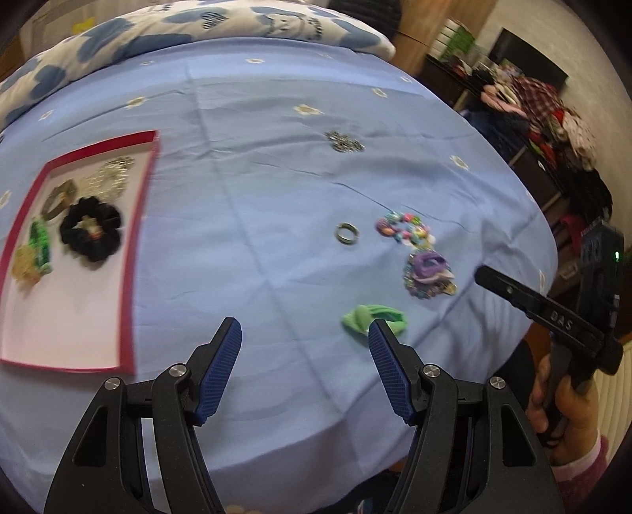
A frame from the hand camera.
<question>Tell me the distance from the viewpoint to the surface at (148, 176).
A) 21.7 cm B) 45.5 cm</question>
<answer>A</answer>
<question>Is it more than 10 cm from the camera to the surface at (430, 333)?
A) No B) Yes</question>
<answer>B</answer>
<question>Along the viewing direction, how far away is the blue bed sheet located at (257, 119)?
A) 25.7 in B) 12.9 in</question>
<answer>B</answer>
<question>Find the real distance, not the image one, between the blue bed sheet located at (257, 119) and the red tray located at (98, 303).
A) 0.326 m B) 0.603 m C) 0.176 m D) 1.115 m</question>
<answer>A</answer>
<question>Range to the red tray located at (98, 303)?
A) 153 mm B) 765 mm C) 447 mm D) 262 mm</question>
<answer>A</answer>
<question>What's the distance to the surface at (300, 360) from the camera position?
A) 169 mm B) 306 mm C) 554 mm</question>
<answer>A</answer>
